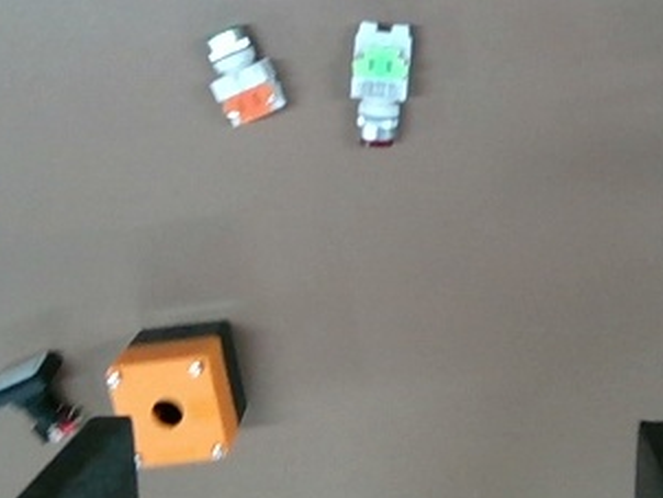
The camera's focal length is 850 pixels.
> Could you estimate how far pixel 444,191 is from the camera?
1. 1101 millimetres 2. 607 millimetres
2
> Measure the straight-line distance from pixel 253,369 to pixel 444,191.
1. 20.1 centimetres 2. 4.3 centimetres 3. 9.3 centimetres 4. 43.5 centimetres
1
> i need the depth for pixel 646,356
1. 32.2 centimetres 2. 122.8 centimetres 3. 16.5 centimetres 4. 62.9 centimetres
4
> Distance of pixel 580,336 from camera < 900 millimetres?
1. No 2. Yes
2
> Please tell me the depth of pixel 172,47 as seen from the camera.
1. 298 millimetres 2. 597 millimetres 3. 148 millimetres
2
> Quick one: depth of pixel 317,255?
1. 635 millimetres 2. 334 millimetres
1
